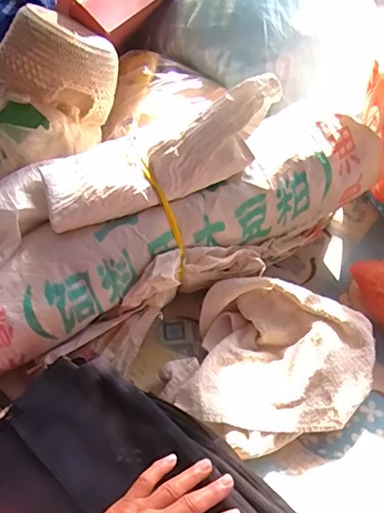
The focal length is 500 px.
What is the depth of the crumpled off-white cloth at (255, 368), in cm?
64.5
